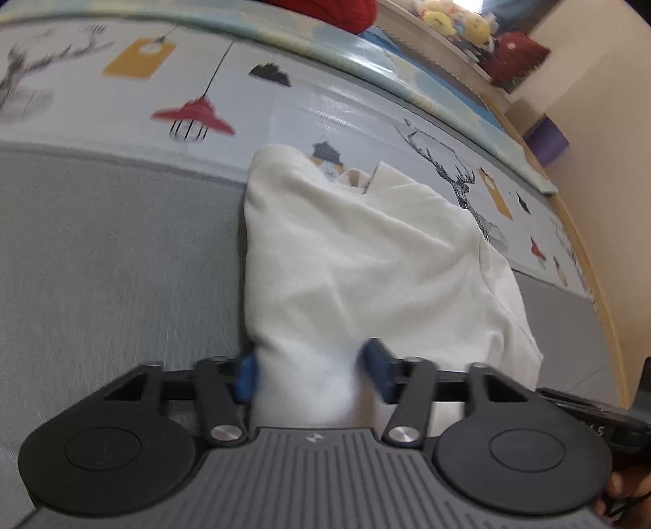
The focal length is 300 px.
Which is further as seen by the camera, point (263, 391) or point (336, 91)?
point (336, 91)

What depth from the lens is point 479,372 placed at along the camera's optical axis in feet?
0.290

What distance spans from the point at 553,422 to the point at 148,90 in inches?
13.99

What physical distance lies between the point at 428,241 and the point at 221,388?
0.164 metres

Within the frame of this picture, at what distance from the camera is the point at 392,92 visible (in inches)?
20.04

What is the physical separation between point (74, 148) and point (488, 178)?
66.1cm

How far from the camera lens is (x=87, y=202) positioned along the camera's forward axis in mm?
150

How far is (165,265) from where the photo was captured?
161mm

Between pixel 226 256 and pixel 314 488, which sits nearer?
pixel 314 488

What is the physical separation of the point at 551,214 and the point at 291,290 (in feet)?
3.224

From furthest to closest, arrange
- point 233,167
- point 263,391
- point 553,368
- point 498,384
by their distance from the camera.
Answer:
point 553,368 > point 233,167 > point 263,391 > point 498,384

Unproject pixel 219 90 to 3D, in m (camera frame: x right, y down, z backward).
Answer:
(-0.105, -0.194, -0.268)

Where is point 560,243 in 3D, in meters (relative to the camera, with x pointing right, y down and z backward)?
(0.675, -0.082, -0.652)

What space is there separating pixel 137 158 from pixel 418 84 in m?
0.720

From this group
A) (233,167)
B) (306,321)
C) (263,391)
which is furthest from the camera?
(233,167)

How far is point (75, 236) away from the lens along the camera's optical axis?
0.452 ft

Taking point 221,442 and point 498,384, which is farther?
point 498,384

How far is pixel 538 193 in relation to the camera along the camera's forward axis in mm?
778

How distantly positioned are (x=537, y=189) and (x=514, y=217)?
18.42 inches

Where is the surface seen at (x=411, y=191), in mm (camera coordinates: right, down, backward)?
(70, -62, -219)

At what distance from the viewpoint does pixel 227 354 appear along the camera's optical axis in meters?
0.154

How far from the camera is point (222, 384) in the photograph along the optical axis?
0.081 meters

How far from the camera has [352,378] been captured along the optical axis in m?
0.141
